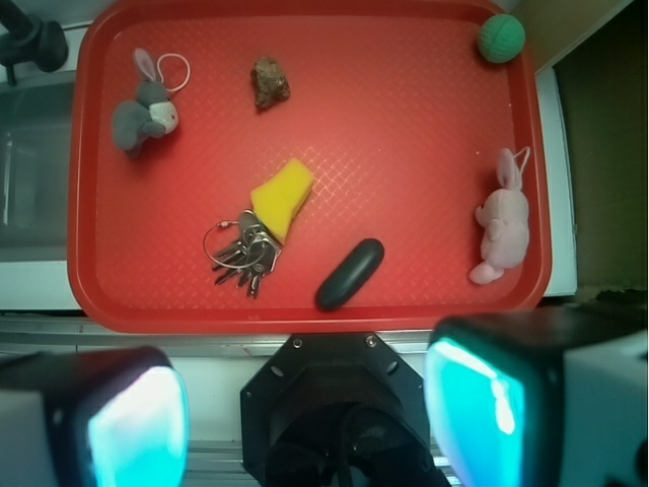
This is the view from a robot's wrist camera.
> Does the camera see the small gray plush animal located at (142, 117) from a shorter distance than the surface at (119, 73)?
Yes.
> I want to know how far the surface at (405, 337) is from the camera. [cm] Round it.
28 centimetres.
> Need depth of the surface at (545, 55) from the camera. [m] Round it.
0.27 metres.
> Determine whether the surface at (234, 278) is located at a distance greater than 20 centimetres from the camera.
Yes.
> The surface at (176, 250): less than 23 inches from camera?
Yes.
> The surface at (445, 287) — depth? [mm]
278 millimetres.
